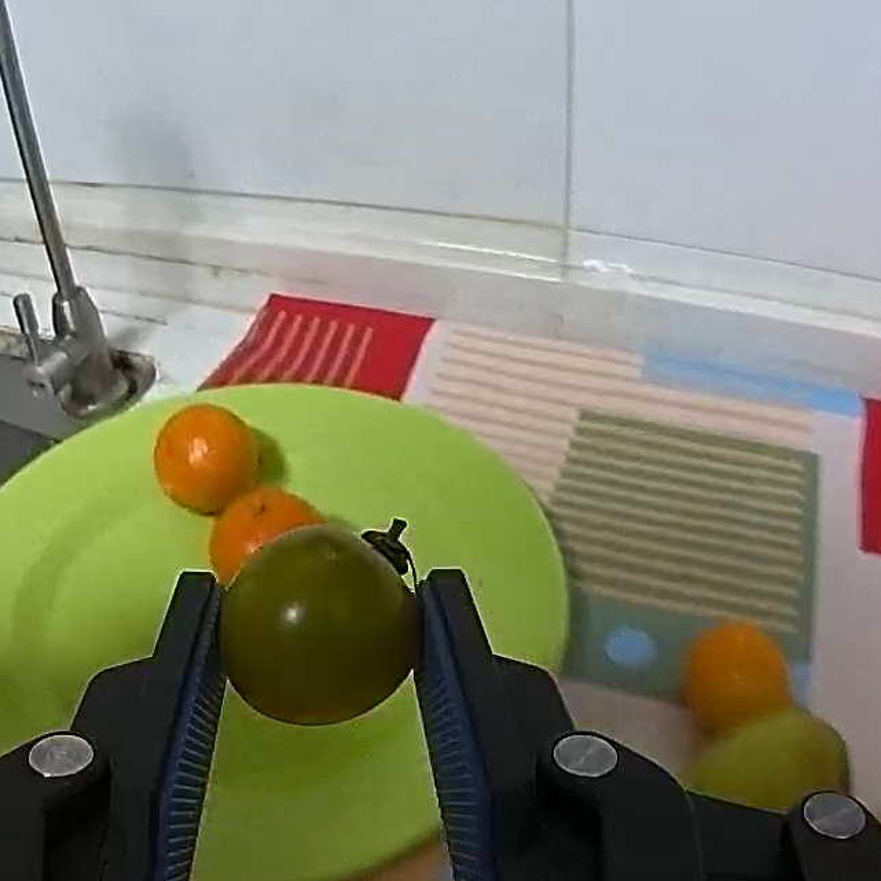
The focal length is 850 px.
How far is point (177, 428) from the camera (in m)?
0.314
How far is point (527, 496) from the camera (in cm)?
29.2
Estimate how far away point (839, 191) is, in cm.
30.2
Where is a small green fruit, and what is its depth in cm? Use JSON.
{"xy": [768, 764], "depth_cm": 17.0}
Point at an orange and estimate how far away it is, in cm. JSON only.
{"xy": [204, 448], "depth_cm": 30.8}
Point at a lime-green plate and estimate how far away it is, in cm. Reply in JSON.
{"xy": [50, 590], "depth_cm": 29.3}
